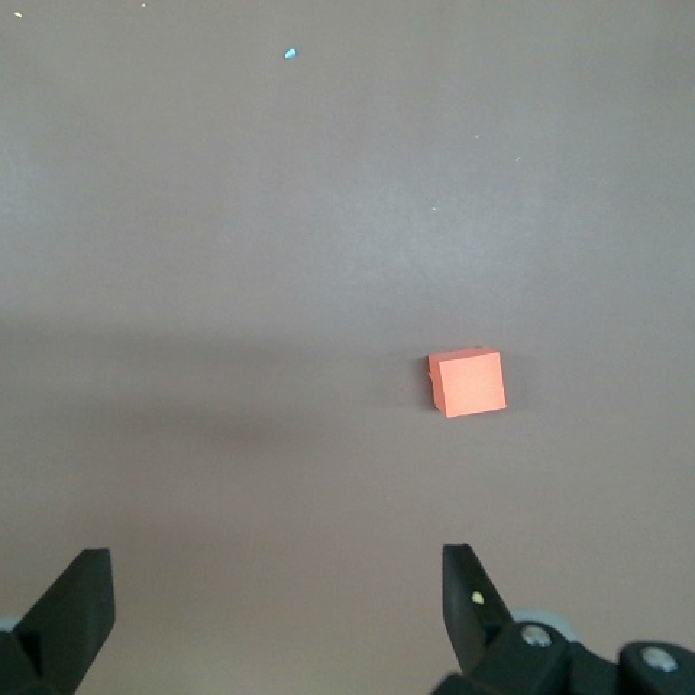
**Question:** width of the orange block?
**Answer:** 6.7 cm.

**Question:** how far away is the orange block from the camera in this shot
**Answer:** 56.4 cm.

